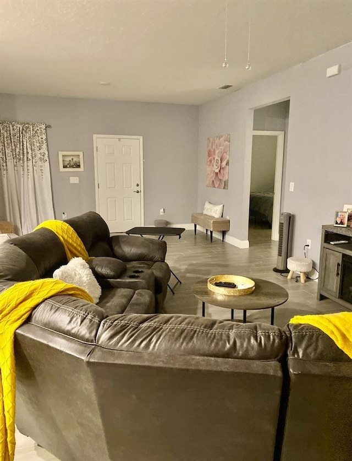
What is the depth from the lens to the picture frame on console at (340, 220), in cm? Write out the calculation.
Opposite edges: (343, 210), (343, 227)
Physical size parallel to the image plane ≈ 18.0 cm
Apparent size = 227 − 210 = 17 px
Focal length ≈ 340 px
Distance = focal length × physical size ÷ apparent size = 340 × 18.0 ÷ 17 = 360.0 cm
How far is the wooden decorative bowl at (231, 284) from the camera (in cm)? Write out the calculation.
Opposite edges: (206, 285), (255, 285)
Physical size parallel to the image plane ≈ 39.7 cm
Apparent size = 255 − 206 = 49 px
Distance = focal length × physical size ÷ apparent size = 340 × 39.7 ÷ 49 = 275.5 cm
